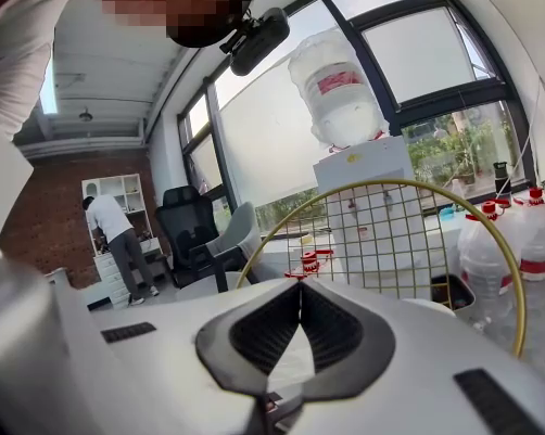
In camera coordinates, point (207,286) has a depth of 83.0 cm.
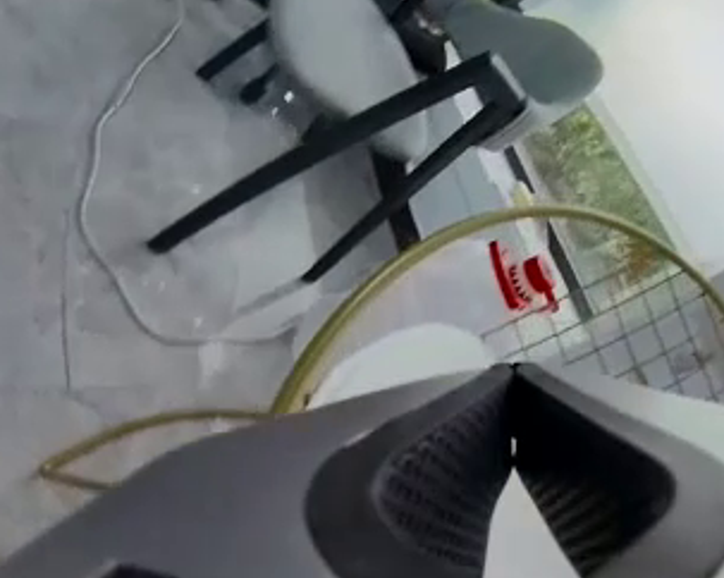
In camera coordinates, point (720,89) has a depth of 65.2 cm.
